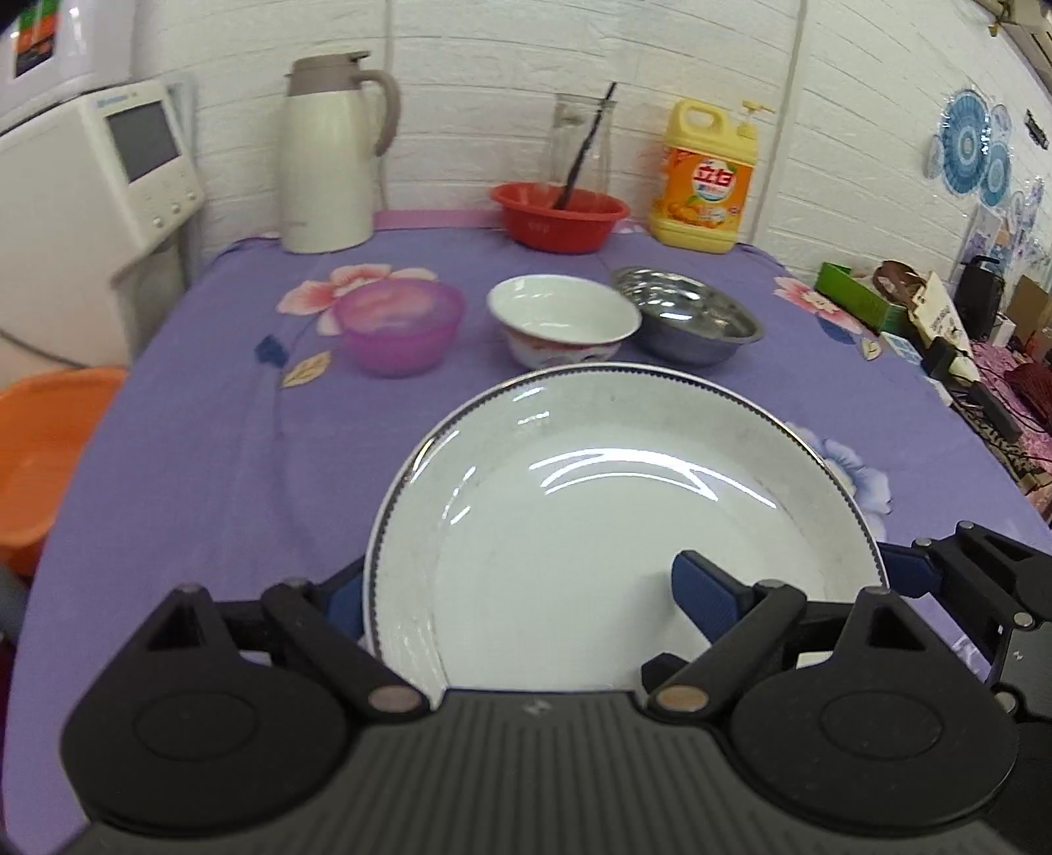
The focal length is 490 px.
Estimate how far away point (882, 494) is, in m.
0.318
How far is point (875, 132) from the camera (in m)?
0.705
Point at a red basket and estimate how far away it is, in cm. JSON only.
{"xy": [534, 223], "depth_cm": 56.5}
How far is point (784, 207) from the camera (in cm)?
80.2
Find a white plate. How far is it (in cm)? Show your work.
Location: (527, 538)
Edge pixels: (531, 374), (648, 659)
Size in the image = √((648 − 531)² + (659 − 374)²) = 308 px
True size ≈ 10.1 cm
Depth = focal length × true size / size in the image = 490 × 10.1 / 308 = 16.1 cm
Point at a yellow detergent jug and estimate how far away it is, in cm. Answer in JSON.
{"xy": [710, 162], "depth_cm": 60.8}
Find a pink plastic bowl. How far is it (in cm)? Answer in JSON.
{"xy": [378, 313], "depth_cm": 38.1}
